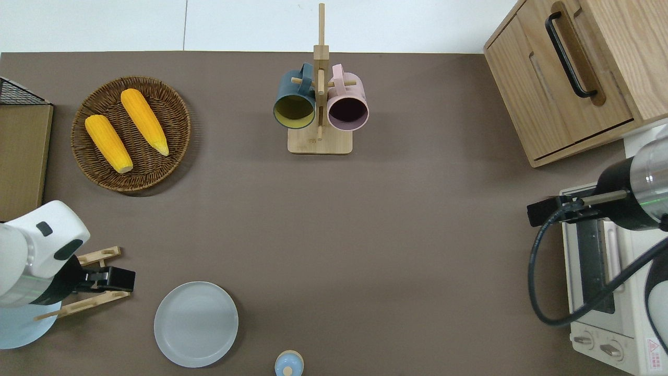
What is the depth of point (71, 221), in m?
0.435
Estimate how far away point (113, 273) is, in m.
0.509
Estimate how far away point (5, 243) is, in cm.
37.5
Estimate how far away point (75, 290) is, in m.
0.503
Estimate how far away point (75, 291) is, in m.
0.503
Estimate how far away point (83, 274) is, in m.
0.492
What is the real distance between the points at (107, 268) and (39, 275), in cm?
9.6
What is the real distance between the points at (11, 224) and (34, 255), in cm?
5.2
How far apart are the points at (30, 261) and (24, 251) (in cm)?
1.4
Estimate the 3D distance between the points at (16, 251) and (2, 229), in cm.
2.8
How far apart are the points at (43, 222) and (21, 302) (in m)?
0.092
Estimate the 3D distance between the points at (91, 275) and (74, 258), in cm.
3.4
